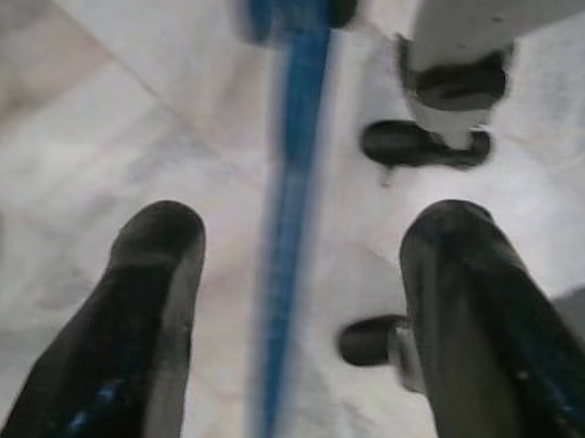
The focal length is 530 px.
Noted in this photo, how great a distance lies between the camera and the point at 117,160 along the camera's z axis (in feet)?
2.61

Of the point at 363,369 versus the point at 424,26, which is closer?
the point at 424,26

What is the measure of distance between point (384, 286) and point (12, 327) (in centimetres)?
56.1

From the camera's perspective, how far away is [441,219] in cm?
10.0

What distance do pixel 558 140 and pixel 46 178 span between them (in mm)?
774

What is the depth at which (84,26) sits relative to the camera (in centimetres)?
83.2

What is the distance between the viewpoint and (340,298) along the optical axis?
770 mm

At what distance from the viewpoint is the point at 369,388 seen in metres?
0.75

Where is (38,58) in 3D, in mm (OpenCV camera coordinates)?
(-413, -262, 832)

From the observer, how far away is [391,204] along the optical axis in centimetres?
78.5

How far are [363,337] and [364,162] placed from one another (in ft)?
0.84

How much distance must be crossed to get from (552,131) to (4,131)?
84.6cm

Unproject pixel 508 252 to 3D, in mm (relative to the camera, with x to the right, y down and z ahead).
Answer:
(36, 6, 89)

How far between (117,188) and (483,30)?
586 mm

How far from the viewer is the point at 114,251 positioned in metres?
0.09

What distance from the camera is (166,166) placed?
789 millimetres

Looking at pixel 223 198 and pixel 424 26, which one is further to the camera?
pixel 223 198

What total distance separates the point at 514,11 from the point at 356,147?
0.47 meters

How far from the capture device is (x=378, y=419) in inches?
29.47

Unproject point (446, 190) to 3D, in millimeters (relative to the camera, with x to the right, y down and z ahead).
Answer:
(227, -41, 786)

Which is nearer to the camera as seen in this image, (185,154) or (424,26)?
(424,26)
